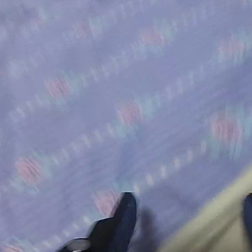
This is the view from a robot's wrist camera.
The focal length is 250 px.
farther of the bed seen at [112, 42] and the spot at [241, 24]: bed seen at [112, 42]
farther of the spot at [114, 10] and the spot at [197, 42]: spot at [114, 10]
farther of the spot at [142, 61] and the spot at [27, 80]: spot at [27, 80]
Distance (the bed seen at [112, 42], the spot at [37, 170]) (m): 0.12
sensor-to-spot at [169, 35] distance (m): 0.19
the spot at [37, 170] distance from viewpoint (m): 0.17
